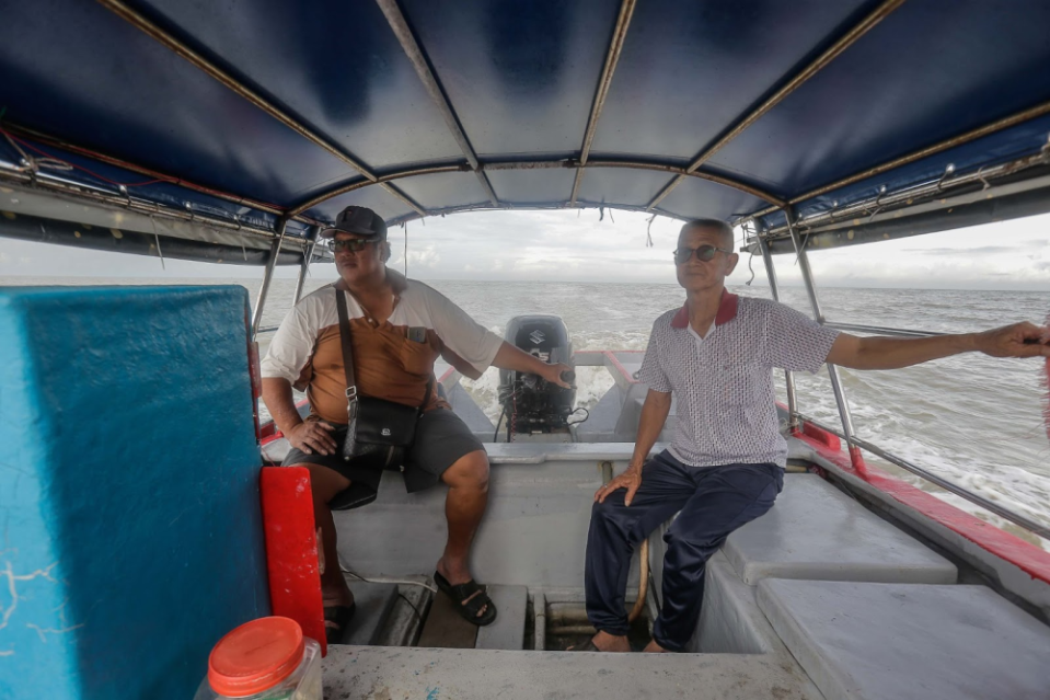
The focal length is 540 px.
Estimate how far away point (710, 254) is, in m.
1.573
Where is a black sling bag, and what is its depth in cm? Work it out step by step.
Location: (375, 415)
Edges: (335, 290), (392, 466)
Size in the image = √((392 − 335)² + (466 − 290)²) = 185 px
Actual size ≈ 56.4 cm
Depth = focal length × actual size ÷ size in the image = 540 × 56.4 ÷ 185 = 164.6 cm
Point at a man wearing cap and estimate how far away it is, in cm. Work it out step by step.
Location: (393, 377)
Edges: (350, 209), (465, 617)
Size in the image = √((465 − 350)² + (617 − 209)²) = 424 px
Actual size ≈ 137.6 cm
Depth = focal length × actual size ÷ size in the image = 540 × 137.6 ÷ 424 = 175.2 cm
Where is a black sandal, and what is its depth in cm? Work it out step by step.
Location: (471, 604)
Edges: (434, 573), (494, 620)
Size in the image = √((494 − 434)² + (620 − 573)²) = 76 px
Actual size ≈ 23.6 cm
Depth = focal length × actual size ÷ size in the image = 540 × 23.6 ÷ 76 = 167.7 cm
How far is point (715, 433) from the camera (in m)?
1.580
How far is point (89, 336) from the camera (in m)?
0.667
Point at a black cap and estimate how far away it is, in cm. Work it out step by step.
Location: (358, 225)
Edges: (321, 229), (385, 225)
Size in the image = √((385 − 321)² + (229 − 225)²) = 64 px
Actual size ≈ 20.7 cm
Depth = focal length × actual size ÷ size in the image = 540 × 20.7 ÷ 64 = 174.7 cm
